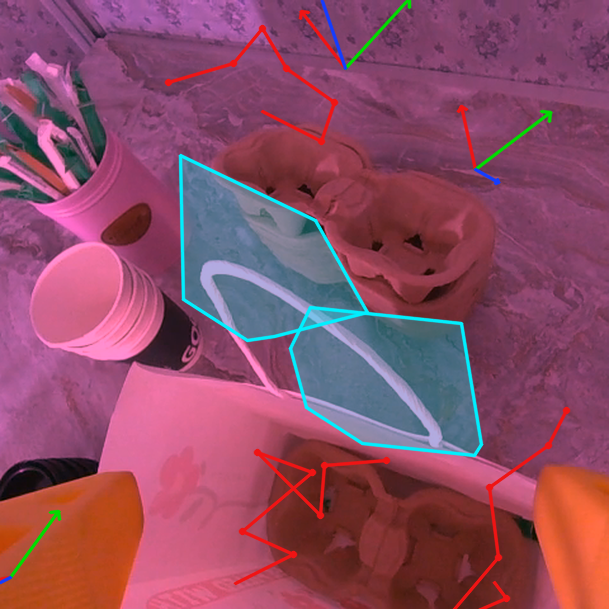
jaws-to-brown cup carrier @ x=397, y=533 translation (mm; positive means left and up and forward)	-46, -224, +178
